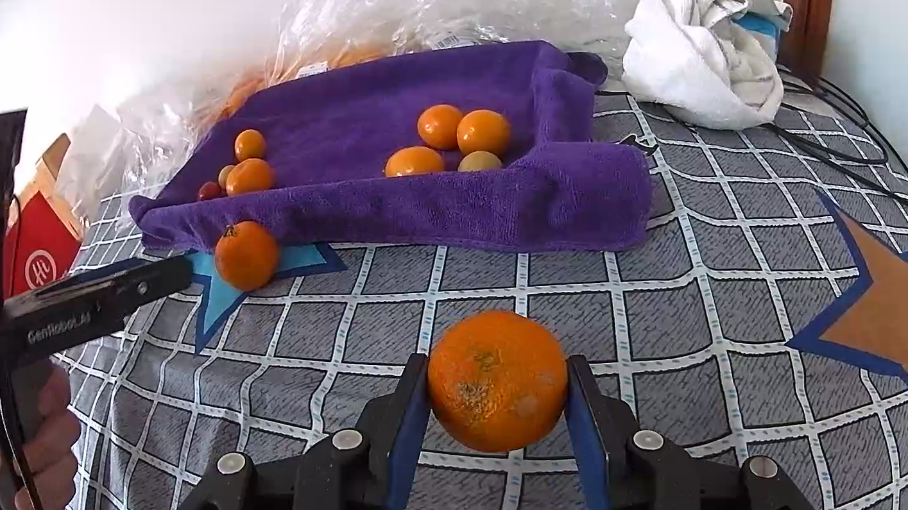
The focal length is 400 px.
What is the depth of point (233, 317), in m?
0.197
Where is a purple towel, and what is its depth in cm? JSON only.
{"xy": [562, 191], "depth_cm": 17.8}
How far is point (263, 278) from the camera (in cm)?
20.3
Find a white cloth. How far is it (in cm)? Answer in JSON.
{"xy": [690, 58], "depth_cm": 21.9}
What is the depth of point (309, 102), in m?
0.353
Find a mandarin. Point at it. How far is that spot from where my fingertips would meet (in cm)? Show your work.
Where the fingertips would meet: pixel (501, 374), depth ~ 12.9 cm
Mandarin: pixel (498, 373), depth ~ 9.9 cm
Ahead = object depth - fingertip depth = 9.9 - 12.9 = -3.0 cm
Right of the fingertips ~ -0.1 cm
Down from the fingertips ~ -0.9 cm
Straight-line distance = sqrt(ahead**2 + right**2 + down**2) = sqrt((-3.0)**2 + (-0.1)**2 + (-0.9)**2) = 3.1 cm
